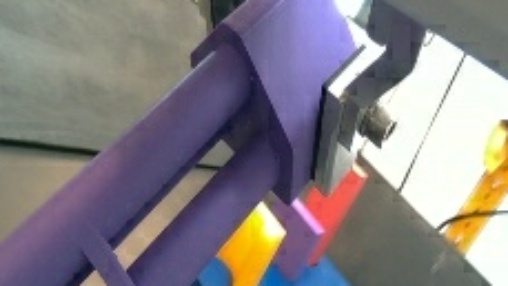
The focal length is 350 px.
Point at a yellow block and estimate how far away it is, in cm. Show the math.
Position in the image: (249, 251)
Endpoints: (233, 276), (276, 223)
Span in pixels = sqrt((276 - 233)**2 + (276 - 223)**2) = 68 px
Real span ~ 5.4 cm
Distance = focal length * real span / span in pixels = 350 * 5.4 / 68 = 27.8 cm
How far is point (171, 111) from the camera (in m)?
0.14
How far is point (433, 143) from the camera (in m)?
1.89
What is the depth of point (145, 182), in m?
0.14
